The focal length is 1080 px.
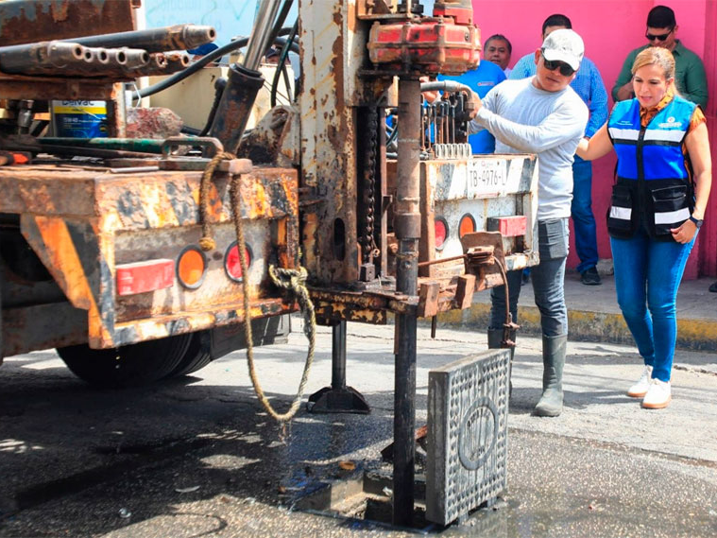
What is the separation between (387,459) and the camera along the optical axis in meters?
4.53

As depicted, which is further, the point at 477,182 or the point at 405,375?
the point at 477,182

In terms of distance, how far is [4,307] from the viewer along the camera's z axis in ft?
12.5

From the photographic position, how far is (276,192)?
3719mm

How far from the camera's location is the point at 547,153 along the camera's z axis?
18.0ft

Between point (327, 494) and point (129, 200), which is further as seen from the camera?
point (327, 494)

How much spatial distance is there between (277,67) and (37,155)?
1.08 meters

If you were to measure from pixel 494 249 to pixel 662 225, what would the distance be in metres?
1.71

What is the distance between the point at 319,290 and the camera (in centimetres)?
390

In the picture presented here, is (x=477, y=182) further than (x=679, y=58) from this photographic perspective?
No

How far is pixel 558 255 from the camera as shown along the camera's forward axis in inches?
213

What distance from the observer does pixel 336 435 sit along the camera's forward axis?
197 inches

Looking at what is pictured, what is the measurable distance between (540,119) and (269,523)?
8.70 feet

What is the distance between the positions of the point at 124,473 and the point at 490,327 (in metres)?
2.15

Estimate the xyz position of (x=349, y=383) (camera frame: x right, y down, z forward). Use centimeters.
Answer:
(-5, 64, 602)

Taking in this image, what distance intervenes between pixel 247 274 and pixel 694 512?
6.24 ft

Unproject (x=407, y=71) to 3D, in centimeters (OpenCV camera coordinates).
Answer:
(17, -67, 364)

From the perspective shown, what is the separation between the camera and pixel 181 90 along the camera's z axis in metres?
5.30

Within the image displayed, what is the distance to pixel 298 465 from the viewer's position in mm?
4587

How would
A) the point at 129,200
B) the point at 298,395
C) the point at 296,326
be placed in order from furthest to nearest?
the point at 296,326
the point at 298,395
the point at 129,200

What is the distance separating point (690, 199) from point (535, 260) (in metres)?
1.17

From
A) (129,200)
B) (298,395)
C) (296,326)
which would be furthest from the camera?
(296,326)

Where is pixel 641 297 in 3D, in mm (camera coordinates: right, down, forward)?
(1493, 149, 5688)
